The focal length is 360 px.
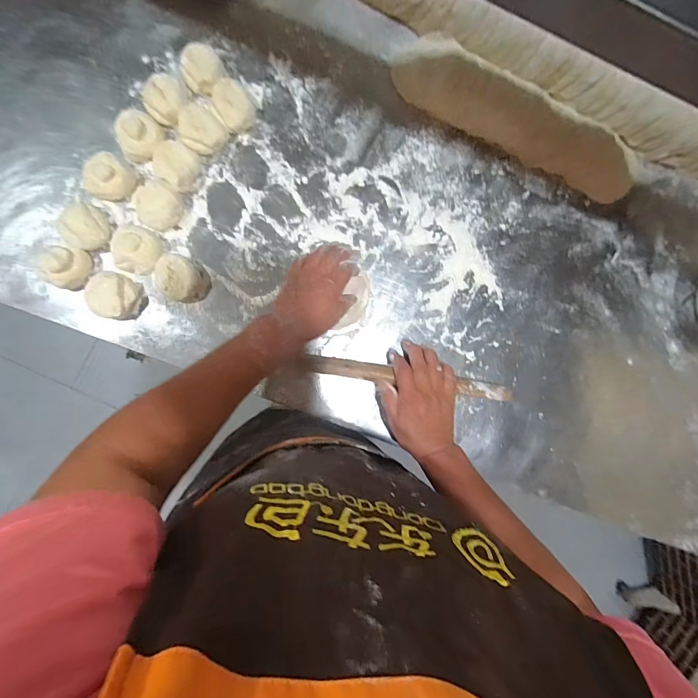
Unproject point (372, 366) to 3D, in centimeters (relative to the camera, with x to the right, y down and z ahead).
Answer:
(3.2, 2.4, 50.3)

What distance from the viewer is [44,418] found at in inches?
45.64

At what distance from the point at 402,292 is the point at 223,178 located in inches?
11.34

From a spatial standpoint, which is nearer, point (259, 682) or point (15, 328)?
point (259, 682)

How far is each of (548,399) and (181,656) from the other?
1.849 ft

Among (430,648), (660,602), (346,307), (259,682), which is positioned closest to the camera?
(259,682)

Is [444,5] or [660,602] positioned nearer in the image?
[444,5]

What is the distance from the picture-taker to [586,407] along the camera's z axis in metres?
0.57

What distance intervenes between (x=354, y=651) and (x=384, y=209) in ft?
1.60

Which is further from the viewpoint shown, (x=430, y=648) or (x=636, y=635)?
(x=636, y=635)

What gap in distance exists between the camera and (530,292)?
54.6 centimetres

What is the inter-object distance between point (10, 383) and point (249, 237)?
45.37 inches

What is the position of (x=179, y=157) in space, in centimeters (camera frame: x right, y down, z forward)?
(-21.3, -24.0, 45.3)

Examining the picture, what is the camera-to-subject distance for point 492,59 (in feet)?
1.62

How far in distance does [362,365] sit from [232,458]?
0.707 ft

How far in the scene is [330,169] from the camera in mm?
501

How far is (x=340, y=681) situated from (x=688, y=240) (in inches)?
29.89

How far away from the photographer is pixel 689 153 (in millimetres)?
530

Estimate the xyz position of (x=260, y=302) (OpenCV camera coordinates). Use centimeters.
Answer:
(-12.1, -6.3, 49.3)

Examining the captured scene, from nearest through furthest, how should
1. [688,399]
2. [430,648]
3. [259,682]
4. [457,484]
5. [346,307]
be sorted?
[259,682]
[430,648]
[457,484]
[346,307]
[688,399]

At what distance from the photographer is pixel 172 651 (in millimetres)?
134

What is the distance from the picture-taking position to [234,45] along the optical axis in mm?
472

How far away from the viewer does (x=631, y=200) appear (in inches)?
21.59
